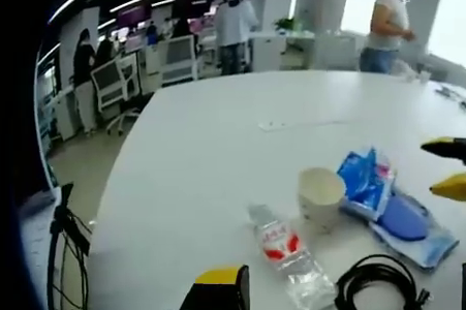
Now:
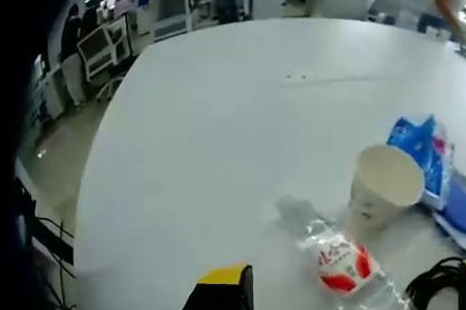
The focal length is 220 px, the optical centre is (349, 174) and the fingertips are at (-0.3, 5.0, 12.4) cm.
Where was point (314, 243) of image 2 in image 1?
[263, 229]
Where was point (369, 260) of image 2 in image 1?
[298, 243]
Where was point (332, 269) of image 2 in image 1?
[271, 245]
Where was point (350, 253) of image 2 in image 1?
[285, 236]
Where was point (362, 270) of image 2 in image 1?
[290, 247]
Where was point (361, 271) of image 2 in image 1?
[289, 247]
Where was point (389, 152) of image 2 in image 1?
[322, 172]
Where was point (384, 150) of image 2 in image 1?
[319, 170]
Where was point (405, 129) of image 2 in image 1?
[354, 160]
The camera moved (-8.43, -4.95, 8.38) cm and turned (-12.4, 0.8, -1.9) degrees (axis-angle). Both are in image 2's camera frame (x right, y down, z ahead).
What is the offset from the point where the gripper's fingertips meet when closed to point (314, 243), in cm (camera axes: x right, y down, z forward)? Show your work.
Same point in image 1: (263, 229)
Lens distortion: small
Without the rotation = (263, 229) rotated by (12.4, -0.8, 1.9) degrees = (261, 178)
Disparity in y = 178 - 243 = -65 px
Pixels from centre = 178 - 174 = 4 px
Depth = (focal length * move down - pixels from centre * move ahead) / disparity = (220 * (-4.95) - 4 * 8.38) / (-65) = (-1089 - 33.52) / (-65) = -1122.52 / (-65) = 17.3 cm
Right of the camera ~ -2.8 cm
Down from the camera ~ 5.6 cm
Offset = (right, down, depth) - fingertips = (-2.8, 5.6, 17.3) - (-0.3, 5.0, 12.4) = (-2.5, 0.6, 4.9) cm
Between the fingers? no
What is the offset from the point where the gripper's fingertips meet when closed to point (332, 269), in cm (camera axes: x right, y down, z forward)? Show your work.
Same point in image 1: (271, 245)
Lens distortion: small
Without the rotation = (271, 245) rotated by (12.4, -0.8, 1.9) degrees = (269, 193)
Disparity in y = 193 - 269 = -76 px
Pixels from centre = 193 - 174 = 19 px
Depth = (focal length * move down - pixels from centre * move ahead) / disparity = (220 * (-4.95) - 19 * 8.38) / (-76) = (-1089 - 159.22) / (-76) = -1248.22 / (-76) = 16.4 cm
Right of the camera ~ -1.4 cm
Down from the camera ~ 7.5 cm
Offset = (right, down, depth) - fingertips = (-1.4, 7.5, 16.4) - (-0.3, 5.0, 12.4) = (-1.1, 2.5, 4.0) cm
Between the fingers? no
